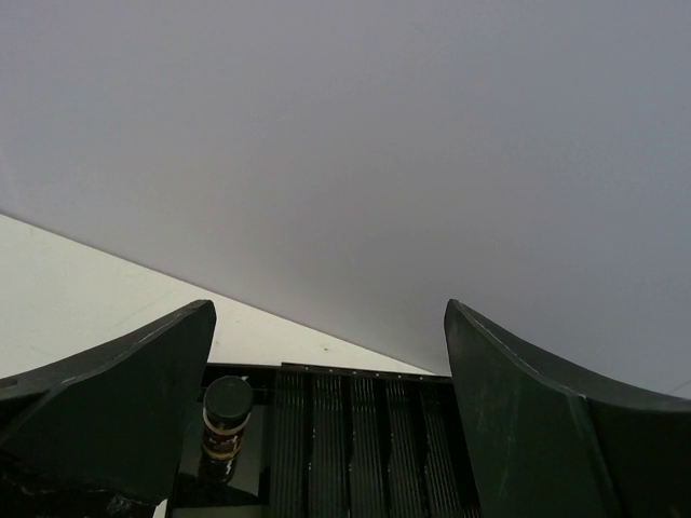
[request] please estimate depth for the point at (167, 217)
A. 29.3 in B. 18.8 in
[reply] B
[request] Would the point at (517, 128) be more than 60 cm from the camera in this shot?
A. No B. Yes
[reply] A
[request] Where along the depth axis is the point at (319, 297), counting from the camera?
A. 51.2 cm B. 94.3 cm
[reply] A
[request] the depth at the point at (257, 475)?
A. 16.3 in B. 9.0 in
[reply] A
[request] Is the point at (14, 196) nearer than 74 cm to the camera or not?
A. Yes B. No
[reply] A
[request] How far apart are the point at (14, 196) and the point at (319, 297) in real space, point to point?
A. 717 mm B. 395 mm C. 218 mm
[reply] B
